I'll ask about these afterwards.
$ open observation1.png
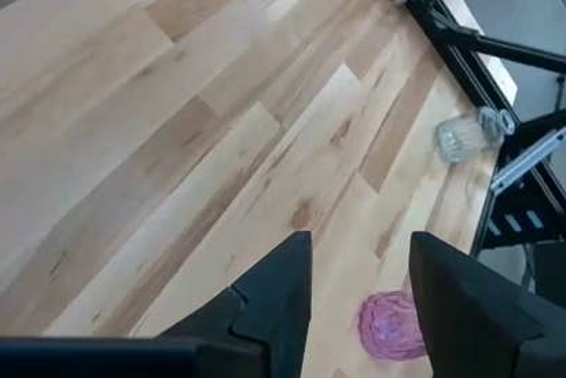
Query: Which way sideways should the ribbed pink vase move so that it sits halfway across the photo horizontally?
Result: Left.
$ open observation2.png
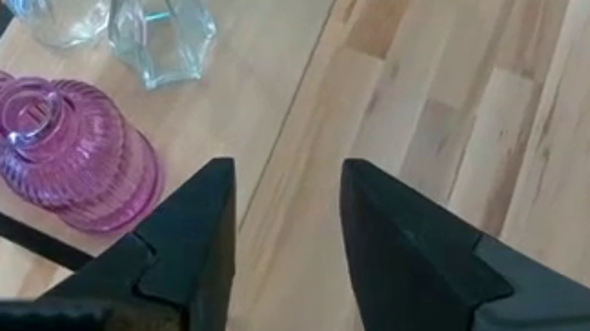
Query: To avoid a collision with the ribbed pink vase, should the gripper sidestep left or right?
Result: Right.
